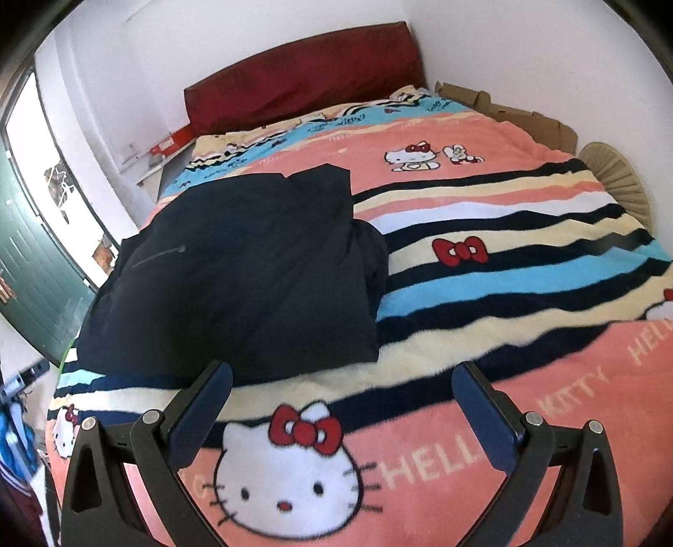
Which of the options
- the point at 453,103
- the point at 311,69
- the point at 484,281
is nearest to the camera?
the point at 484,281

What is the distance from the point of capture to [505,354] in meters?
0.20

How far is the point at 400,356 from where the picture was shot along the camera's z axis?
0.24m

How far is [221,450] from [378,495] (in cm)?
16.7

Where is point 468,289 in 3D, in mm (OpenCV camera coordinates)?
(149, 2, 282)

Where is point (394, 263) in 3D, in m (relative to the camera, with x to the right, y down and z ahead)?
(0.072, -0.034, 0.354)

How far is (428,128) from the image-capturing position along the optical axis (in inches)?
28.40

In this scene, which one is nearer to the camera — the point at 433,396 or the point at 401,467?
the point at 401,467

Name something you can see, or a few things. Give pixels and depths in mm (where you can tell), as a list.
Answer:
- blanket [547, 378]: 175 mm
- green door [30, 277]
- dark red headboard [303, 80]: 1117 mm
- woven fan [618, 177]

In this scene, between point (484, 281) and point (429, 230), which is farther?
point (429, 230)

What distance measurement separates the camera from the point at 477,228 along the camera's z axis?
0.35 metres

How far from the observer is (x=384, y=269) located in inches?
10.69

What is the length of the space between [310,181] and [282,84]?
1.33 meters

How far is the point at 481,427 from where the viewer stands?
7.4 centimetres

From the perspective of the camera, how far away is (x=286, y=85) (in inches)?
44.54

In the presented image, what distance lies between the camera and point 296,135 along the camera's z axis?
1000 millimetres

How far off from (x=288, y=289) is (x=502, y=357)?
0.713ft

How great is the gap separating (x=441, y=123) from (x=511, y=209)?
1.882 ft
